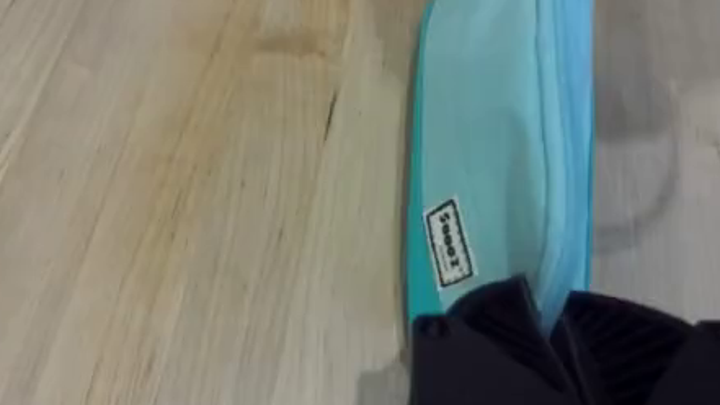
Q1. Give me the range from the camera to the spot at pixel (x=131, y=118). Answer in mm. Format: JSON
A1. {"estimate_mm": 302}

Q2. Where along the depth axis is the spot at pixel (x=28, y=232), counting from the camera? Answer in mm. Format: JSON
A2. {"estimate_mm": 272}

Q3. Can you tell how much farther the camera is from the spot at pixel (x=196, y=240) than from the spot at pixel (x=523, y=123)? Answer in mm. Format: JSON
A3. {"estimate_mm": 83}

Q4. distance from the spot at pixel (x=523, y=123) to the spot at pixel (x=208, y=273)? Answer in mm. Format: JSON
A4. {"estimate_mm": 152}

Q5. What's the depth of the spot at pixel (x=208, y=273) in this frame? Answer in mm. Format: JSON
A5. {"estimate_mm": 266}

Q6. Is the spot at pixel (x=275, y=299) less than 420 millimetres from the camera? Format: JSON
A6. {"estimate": true}

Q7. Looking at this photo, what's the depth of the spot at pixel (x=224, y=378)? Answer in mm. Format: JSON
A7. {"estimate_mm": 245}

